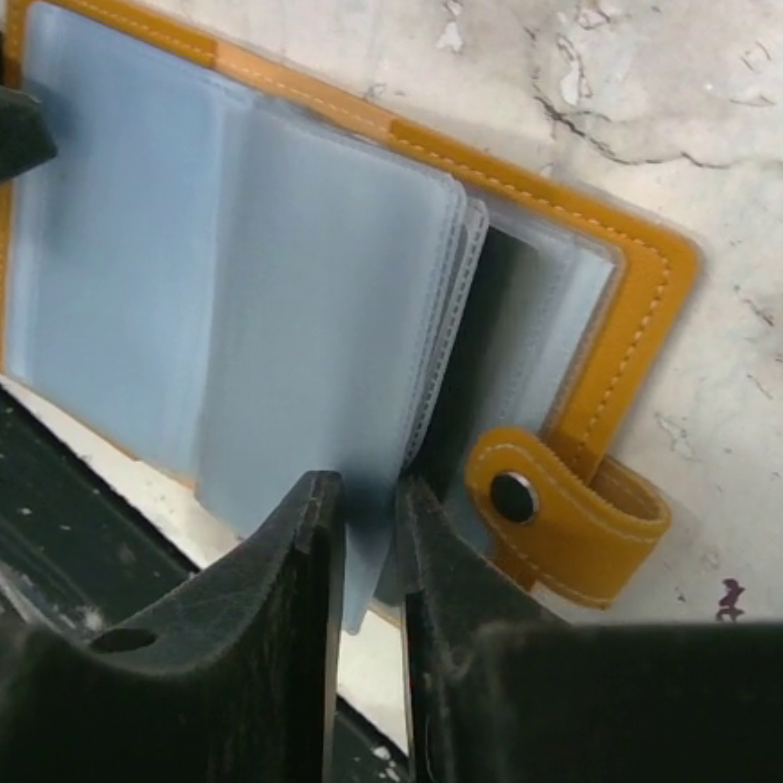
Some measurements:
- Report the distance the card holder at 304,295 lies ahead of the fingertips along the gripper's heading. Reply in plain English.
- The forward offset of the card holder at 304,295 from the gripper's fingertips along the approach axis is 31 mm.
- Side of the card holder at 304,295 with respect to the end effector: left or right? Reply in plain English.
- For alignment with the card holder at 304,295, the direction of travel is left.
